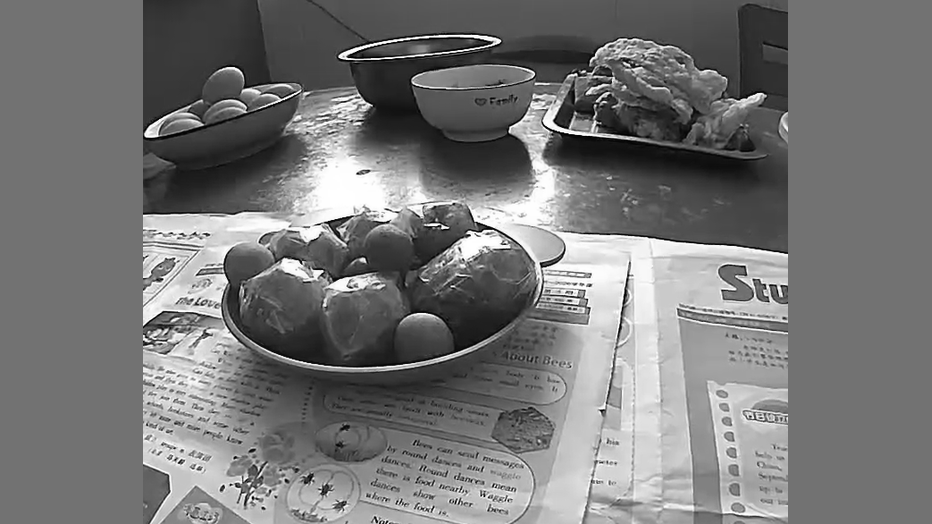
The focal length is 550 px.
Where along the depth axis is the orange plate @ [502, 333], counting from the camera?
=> around 212 mm
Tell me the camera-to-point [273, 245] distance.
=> around 272 mm
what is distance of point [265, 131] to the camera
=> around 531 mm
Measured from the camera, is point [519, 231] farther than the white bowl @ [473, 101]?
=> no
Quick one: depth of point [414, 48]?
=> around 695 mm
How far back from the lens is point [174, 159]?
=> around 511 mm
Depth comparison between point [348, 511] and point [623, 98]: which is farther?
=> point [623, 98]
